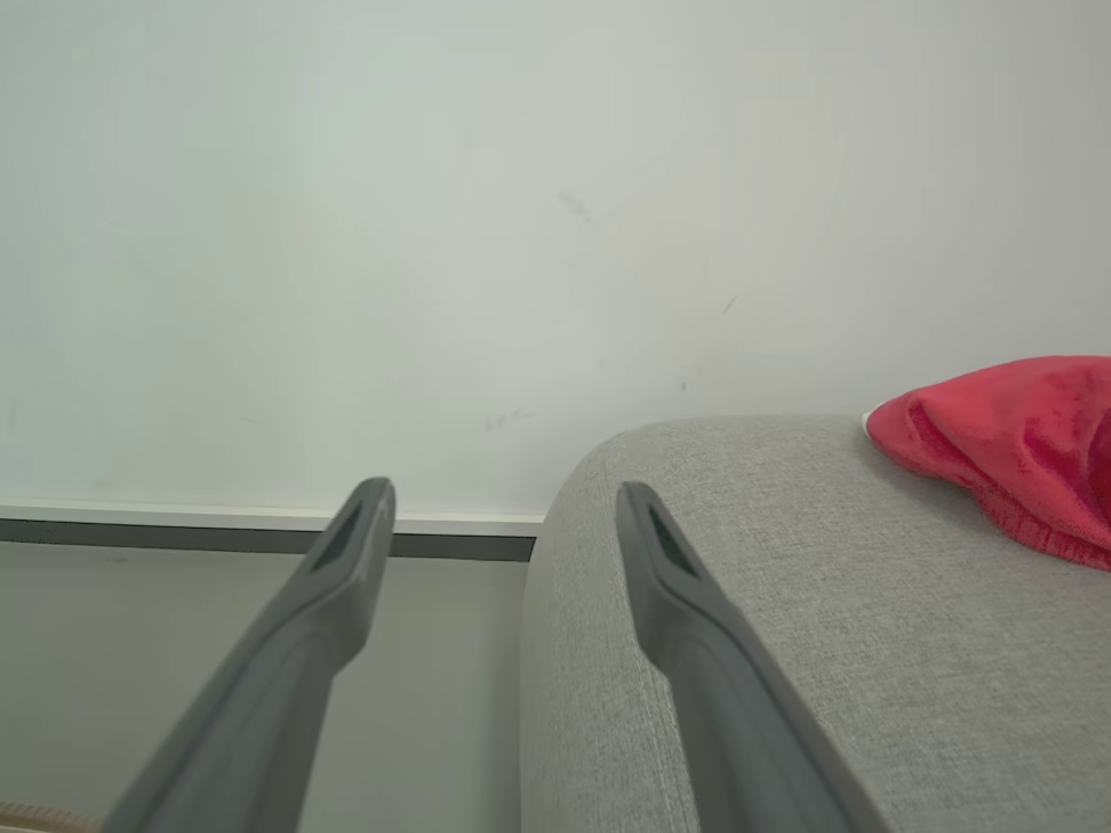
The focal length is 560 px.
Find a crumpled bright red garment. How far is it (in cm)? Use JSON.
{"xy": [1082, 463], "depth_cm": 21.0}
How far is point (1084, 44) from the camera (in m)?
0.432
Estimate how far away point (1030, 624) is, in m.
0.197
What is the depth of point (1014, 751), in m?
0.161
